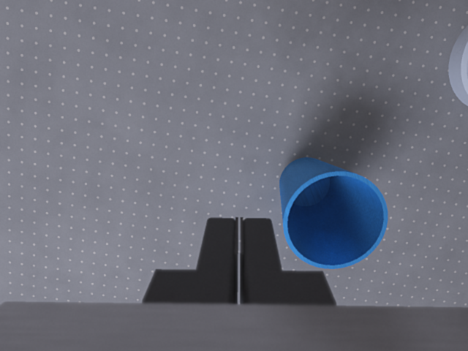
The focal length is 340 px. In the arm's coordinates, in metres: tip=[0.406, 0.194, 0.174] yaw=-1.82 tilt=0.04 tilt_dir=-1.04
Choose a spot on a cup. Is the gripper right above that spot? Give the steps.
Cup: at (330, 213)
Where the gripper would land: (234, 155)
Error right in the picture ≈ 0.088 m
Error up in the picture ≈ -0.048 m
Picture right, in the arm's axes = (cos(yaw), sin(yaw)) = (cos(-1.82), sin(-1.82)) = (-0.247, -0.969)
Picture up, in the arm's axes = (-sin(yaw), cos(yaw)) = (0.969, -0.247)
Move = error right × picture right + error up × picture up = 0.088 × (-0.247, -0.969) + (-0.048) × (0.969, -0.247) = (-0.068, -0.073) m
New position = tip + move = (0.406, 0.194) + (-0.068, -0.073) = (0.338, 0.121) m
Length of the move = √((-0.068)² + (-0.073)²) = 0.100 m
Lined up (within 0.02 m)? 0.100 ≥ 0.02, so no
